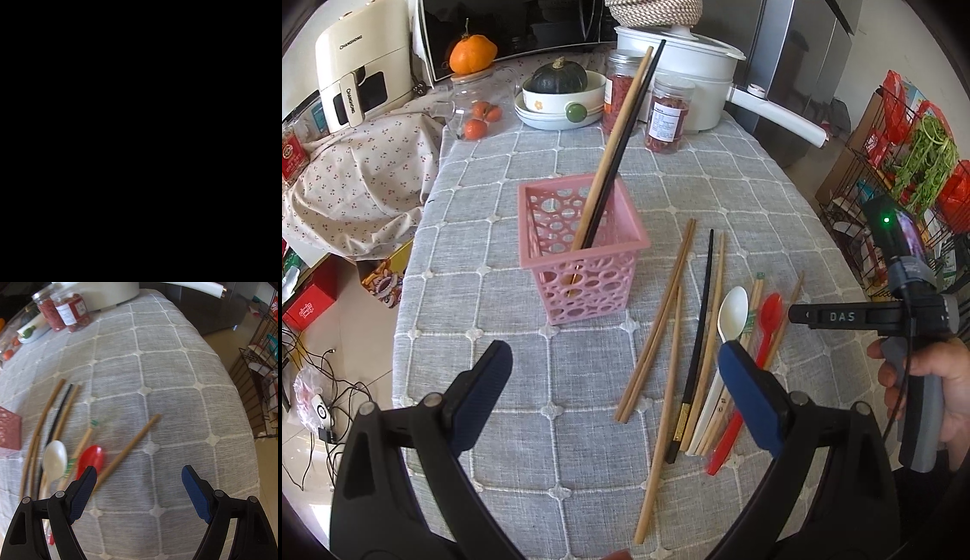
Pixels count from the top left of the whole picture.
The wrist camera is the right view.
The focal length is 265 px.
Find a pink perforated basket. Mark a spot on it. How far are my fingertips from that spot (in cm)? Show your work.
Where the fingertips would meet: at (614, 340), depth ≈ 13.1 cm
Pink perforated basket: at (583, 275), depth ≈ 16.8 cm
Ahead = object depth - fingertip depth = 16.8 - 13.1 = 3.7 cm
Right of the fingertips ≈ -1.9 cm
Down from the fingertips ≈ -3.2 cm
Straight-line distance = sqrt(ahead^2 + right^2 + down^2) = sqrt(3.7^2 + (-1.9)^2 + (-3.2)^2) = 5.2 cm
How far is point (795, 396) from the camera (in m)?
0.07
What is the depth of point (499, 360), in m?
0.10
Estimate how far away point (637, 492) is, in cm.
14.9
